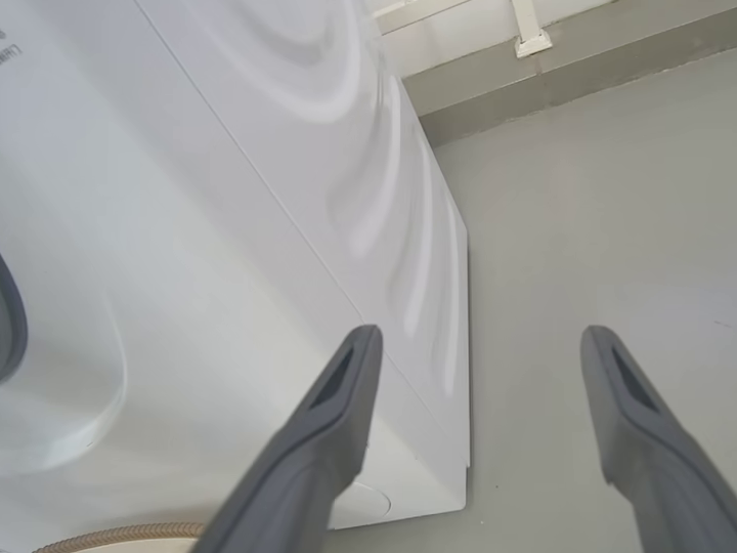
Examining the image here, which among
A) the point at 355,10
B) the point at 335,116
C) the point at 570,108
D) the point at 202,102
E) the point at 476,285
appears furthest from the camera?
the point at 570,108

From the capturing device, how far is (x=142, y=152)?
21.0 cm

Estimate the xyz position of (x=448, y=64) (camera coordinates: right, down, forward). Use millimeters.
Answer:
(151, -407, 935)

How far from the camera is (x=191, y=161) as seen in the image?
0.23 metres

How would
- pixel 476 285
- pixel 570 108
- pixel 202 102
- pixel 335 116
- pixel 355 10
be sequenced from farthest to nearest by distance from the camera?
pixel 570 108
pixel 476 285
pixel 355 10
pixel 335 116
pixel 202 102

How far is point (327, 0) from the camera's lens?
15.90 inches

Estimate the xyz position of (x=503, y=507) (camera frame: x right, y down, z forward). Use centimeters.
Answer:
(11.3, 19.5, 41.8)

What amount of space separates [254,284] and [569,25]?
858 mm

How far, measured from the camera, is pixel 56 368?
1.139 feet

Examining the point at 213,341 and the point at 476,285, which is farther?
the point at 476,285

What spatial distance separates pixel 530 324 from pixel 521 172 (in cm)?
29.0

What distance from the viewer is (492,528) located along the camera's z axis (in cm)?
41.1

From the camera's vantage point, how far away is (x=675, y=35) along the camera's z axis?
2.287 feet

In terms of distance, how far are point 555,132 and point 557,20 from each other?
0.923 feet

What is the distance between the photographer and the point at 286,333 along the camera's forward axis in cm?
27.3

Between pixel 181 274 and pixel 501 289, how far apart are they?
1.359 ft

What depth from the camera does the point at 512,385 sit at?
0.49 m

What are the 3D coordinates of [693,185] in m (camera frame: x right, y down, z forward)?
(0.388, -0.109, 0.544)

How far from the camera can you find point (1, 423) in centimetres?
40.1

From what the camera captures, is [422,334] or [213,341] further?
[422,334]

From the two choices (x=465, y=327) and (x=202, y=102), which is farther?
(x=465, y=327)

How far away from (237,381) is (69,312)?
0.10 metres

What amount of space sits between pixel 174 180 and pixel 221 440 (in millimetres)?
201
